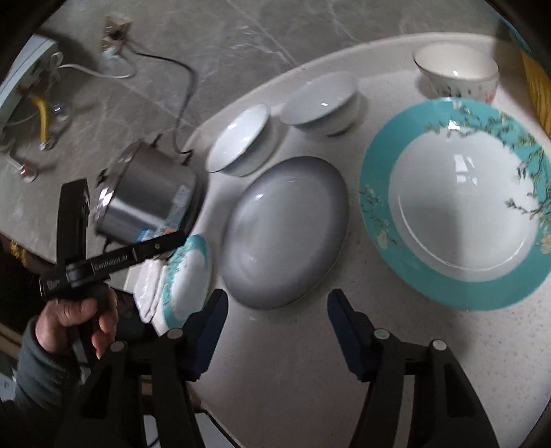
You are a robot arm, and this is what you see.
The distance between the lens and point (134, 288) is 531 millimeters.
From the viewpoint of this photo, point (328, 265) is 194 millimeters away.
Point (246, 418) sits 189 millimeters from the camera.
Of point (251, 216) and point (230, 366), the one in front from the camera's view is point (230, 366).
